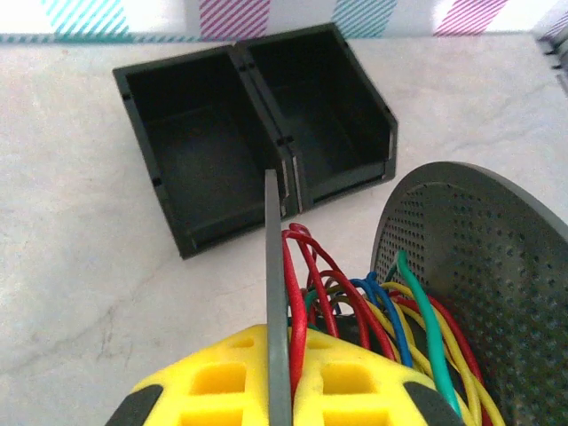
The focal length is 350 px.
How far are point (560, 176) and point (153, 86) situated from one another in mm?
521

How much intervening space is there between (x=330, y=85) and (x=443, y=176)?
1.101 feet

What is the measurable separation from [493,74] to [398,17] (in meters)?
0.166

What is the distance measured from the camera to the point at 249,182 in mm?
383

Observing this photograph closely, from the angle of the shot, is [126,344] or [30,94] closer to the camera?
[126,344]

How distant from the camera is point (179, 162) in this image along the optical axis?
37.8 centimetres

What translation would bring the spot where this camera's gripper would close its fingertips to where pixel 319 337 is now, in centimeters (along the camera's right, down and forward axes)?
(0.9, -0.6, -1.0)

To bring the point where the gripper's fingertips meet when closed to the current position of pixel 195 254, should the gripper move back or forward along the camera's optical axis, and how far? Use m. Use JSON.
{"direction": "forward", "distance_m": 0.228}

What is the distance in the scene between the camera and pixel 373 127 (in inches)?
14.65

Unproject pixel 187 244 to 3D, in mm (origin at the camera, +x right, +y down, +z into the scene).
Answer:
(-81, 27, 310)

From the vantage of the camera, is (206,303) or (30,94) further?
(30,94)

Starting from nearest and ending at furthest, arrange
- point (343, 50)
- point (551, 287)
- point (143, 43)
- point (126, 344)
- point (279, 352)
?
point (279, 352)
point (551, 287)
point (126, 344)
point (343, 50)
point (143, 43)

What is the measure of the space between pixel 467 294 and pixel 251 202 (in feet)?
0.921

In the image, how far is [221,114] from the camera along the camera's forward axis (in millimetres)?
408

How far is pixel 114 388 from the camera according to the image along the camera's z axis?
29.5 cm

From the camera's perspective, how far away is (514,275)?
0.091m

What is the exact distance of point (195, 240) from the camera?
314mm

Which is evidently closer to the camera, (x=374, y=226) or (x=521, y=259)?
(x=521, y=259)

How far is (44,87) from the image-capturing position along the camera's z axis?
387 mm

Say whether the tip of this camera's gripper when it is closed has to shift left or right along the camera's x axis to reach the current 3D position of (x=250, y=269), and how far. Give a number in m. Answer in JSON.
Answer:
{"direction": "left", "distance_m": 0.029}

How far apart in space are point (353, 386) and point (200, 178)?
32.8 centimetres

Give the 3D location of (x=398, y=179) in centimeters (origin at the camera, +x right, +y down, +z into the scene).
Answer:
(14.3, -4.1, 41.7)

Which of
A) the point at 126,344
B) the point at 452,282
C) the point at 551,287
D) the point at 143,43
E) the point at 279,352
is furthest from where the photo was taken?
the point at 143,43

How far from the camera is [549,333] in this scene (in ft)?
0.271

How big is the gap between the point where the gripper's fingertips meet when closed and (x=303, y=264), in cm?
27.0

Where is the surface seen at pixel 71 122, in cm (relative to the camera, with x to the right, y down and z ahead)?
(-22.7, -10.0, 37.7)

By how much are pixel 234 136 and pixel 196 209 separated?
0.324ft
